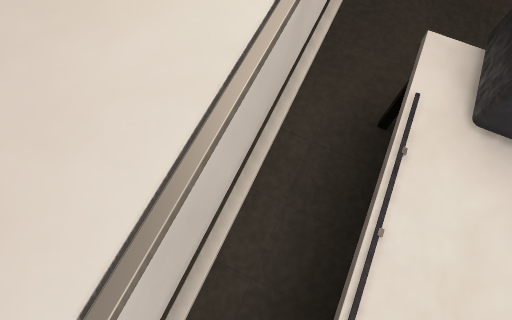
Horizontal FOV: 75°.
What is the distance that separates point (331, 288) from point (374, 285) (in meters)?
0.702

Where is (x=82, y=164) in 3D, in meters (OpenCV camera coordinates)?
(-0.144, 0.004, 0.277)

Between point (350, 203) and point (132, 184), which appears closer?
point (132, 184)

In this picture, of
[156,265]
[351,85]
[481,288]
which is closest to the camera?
[156,265]

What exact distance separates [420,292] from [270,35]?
106.7 cm

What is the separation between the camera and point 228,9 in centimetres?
36.1

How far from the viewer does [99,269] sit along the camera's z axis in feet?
0.797

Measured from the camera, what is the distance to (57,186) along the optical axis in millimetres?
268

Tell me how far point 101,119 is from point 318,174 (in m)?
1.795

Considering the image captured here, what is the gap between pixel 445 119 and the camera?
54.25 inches

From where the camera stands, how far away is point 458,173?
127.5 centimetres

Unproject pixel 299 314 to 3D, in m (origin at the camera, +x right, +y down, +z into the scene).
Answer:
(0.219, 0.779, 1.680)

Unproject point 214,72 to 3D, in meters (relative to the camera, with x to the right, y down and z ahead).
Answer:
(-0.040, -0.085, 0.324)

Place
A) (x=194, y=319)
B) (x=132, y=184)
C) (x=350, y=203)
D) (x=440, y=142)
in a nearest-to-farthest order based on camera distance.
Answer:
(x=132, y=184)
(x=440, y=142)
(x=194, y=319)
(x=350, y=203)

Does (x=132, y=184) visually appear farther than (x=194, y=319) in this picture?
No

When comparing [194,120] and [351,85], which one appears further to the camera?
[351,85]

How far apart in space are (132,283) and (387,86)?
7.826 feet

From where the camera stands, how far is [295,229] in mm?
1862

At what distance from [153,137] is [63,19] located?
174 millimetres

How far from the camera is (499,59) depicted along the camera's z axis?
136.1cm

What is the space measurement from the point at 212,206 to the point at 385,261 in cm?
84.2

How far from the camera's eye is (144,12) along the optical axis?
1.157 feet

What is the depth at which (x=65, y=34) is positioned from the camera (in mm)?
335
